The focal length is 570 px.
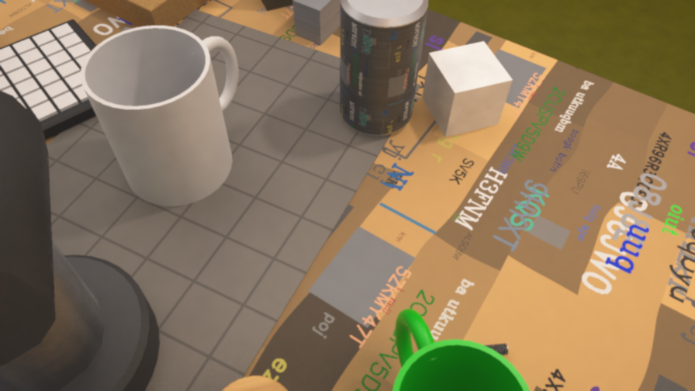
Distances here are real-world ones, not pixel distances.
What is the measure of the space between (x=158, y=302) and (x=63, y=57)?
27.7 cm

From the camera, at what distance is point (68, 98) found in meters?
0.51

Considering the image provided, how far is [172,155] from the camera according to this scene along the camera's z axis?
412 millimetres

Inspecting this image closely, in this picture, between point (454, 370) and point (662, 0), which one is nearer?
point (454, 370)

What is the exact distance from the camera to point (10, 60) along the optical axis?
53.4 cm

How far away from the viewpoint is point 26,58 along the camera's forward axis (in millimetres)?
536

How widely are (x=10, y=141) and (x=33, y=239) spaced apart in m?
0.05

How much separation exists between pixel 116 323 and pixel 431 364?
0.647ft

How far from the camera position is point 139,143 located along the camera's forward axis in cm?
39.8

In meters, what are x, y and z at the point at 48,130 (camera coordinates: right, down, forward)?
(-0.257, -0.056, 0.492)

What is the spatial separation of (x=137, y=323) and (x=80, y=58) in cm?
29.8

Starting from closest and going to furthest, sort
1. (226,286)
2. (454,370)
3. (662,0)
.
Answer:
(454,370)
(226,286)
(662,0)

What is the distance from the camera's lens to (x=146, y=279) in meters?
0.42

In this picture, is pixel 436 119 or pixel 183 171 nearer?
pixel 183 171

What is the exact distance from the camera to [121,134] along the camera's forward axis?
1.297 ft

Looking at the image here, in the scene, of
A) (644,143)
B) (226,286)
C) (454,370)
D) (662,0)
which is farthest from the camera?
(662,0)

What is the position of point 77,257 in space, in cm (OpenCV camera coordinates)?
(-18.3, 4.2, 38.8)

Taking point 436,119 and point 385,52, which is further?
point 436,119

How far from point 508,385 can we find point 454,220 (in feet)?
0.59

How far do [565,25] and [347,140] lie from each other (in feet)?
5.34

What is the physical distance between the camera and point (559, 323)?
40.4 centimetres

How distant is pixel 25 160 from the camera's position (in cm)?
26.3

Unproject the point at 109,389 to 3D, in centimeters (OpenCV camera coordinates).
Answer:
(-13.9, 11.3, 33.5)
